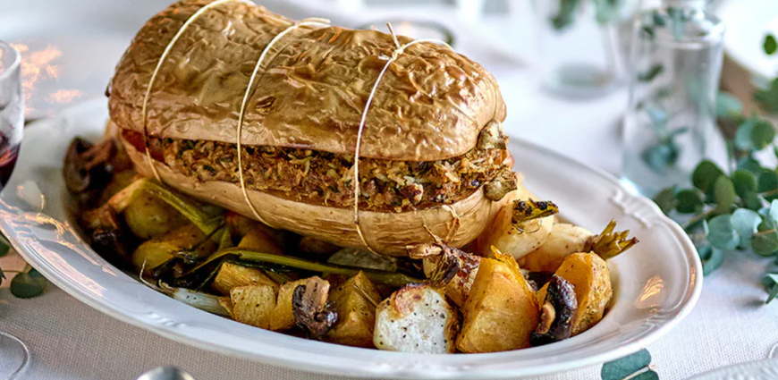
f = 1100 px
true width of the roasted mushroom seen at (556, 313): 1.6cm.
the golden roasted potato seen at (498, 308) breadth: 3.5cm.
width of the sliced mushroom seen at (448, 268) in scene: 2.2cm.
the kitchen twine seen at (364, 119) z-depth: 53.3cm.
